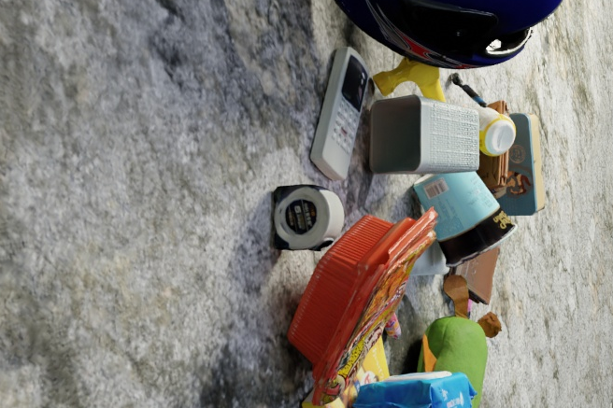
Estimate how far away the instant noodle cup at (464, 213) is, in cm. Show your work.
Opposite edges: (428, 175), (470, 259)
Real size parallel to the image plane ≈ 12.5 cm
Apparent size = √((470 − 428)² + (259 − 175)²) = 94 px
Focal length ≈ 860 px
Distance from the camera = focal length × real size ÷ apparent size = 860 × 12.5 ÷ 94 = 114.4 cm
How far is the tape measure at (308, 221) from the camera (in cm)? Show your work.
Opposite edges: (271, 217), (344, 217)
Real size parallel to the image plane ≈ 7.1 cm
Apparent size = 344 − 271 = 73 px
Distance from the camera = focal length × real size ÷ apparent size = 860 × 7.1 ÷ 73 = 83.6 cm
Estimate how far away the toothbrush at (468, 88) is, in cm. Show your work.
Opposite edges: (451, 74), (484, 107)
Real size parallel to the image plane ≈ 6.5 cm
Apparent size = √((484 − 451)² + (107 − 74)²) = 47 px
Distance from the camera = focal length × real size ÷ apparent size = 860 × 6.5 ÷ 47 = 118.9 cm
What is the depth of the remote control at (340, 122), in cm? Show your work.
Opposite edges: (356, 51), (326, 176)
Real size parallel to the image plane ≈ 14.4 cm
Apparent size = √((356 − 326)² + (176 − 51)²) = 129 px
Distance from the camera = focal length × real size ÷ apparent size = 860 × 14.4 ÷ 129 = 96.0 cm
